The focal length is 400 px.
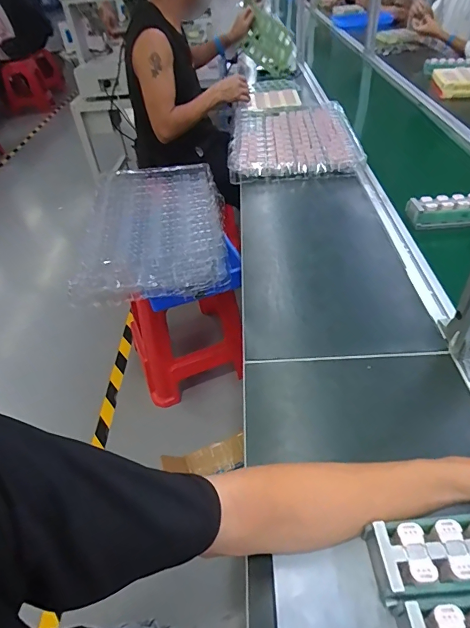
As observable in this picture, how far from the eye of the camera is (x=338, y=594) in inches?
13.78

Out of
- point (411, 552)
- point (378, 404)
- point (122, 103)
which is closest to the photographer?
point (411, 552)

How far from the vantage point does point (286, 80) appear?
197.0 centimetres

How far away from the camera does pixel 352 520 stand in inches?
14.14

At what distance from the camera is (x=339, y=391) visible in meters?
0.543

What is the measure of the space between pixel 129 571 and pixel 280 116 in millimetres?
1447

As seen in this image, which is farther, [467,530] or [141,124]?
[141,124]

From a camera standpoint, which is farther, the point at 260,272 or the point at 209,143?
the point at 209,143

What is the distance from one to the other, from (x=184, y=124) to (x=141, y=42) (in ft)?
0.930

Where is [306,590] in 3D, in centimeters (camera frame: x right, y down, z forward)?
(6.4, 24.6, 35.5)

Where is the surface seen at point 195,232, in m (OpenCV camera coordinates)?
(-0.108, -0.220, 1.083)

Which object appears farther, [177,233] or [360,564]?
[177,233]

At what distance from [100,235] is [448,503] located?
101.4 centimetres

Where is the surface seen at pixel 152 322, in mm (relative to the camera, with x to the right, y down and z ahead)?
(-258, 28, 1243)

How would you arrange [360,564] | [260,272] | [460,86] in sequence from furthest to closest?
[460,86]
[260,272]
[360,564]

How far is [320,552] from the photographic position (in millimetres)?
377

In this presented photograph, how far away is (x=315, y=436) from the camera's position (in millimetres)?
498

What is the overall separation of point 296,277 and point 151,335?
0.668m

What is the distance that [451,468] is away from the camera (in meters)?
0.378

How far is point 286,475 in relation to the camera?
0.371 meters

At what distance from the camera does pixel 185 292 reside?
0.996 m

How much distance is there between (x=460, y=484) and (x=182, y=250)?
30.97 inches

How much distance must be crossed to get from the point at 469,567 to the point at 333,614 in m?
0.119
